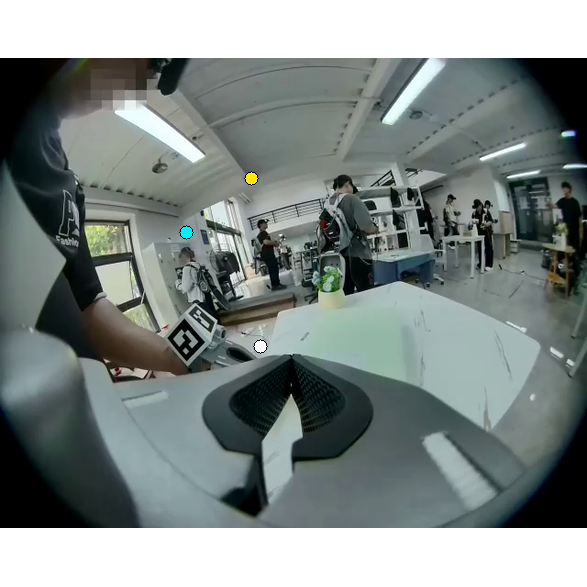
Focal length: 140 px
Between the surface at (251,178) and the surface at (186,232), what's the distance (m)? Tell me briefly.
~2.10 m
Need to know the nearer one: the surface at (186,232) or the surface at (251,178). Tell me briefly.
Closer: the surface at (251,178)
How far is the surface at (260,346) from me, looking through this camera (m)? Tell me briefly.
Around 1.70 m.
